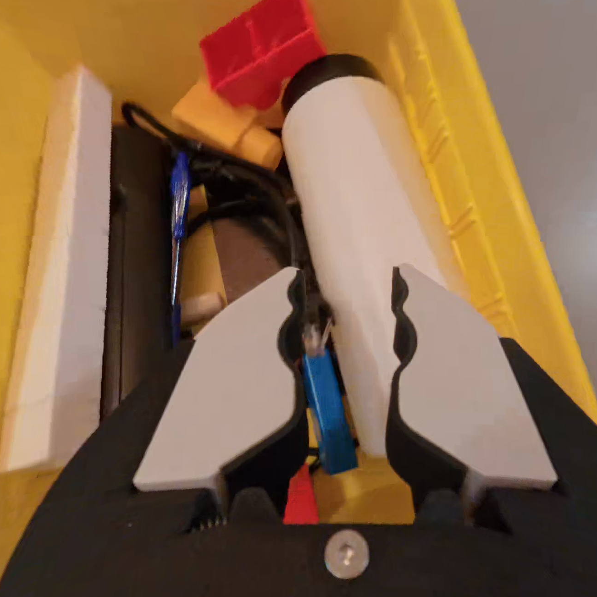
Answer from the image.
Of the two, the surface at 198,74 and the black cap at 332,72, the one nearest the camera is the black cap at 332,72.
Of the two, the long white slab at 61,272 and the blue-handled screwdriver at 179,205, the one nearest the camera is the long white slab.
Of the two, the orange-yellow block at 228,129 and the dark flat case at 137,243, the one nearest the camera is the dark flat case.
